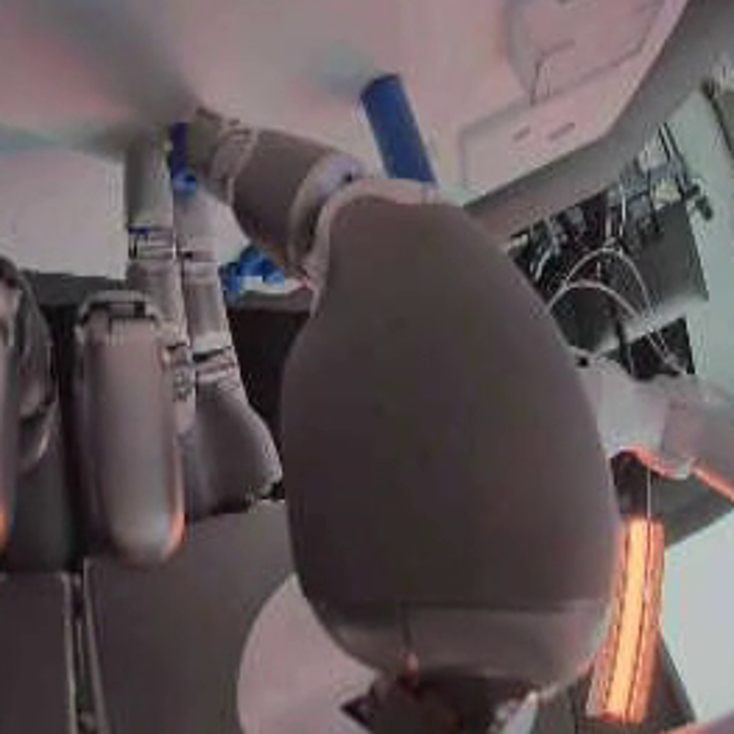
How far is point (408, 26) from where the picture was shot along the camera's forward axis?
0.11 meters

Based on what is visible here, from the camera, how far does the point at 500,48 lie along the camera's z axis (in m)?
0.14

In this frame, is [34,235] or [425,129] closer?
[34,235]

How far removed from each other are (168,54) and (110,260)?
0.15m

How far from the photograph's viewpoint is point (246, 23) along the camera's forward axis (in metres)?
0.08

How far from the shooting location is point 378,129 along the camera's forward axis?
0.12 meters

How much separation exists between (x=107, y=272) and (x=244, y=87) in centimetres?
15.9

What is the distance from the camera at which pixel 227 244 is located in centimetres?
22.7

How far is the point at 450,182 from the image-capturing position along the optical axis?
27.4cm

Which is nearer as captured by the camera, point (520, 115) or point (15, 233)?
point (15, 233)

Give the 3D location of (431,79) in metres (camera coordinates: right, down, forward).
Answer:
(0.032, -0.096, 0.143)

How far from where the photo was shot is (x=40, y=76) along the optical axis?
58 mm

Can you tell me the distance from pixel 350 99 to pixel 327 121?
0.041 ft

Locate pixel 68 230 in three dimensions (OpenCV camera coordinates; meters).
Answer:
(-0.144, -0.050, 0.138)

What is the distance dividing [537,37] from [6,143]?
0.694 ft

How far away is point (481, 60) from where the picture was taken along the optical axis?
0.14 metres

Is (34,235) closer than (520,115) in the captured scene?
Yes

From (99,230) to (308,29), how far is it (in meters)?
0.14

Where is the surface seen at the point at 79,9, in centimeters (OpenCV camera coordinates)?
(-6.1, -6.3, 5.0)

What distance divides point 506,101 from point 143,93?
18.3 cm

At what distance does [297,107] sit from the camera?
12.2 cm
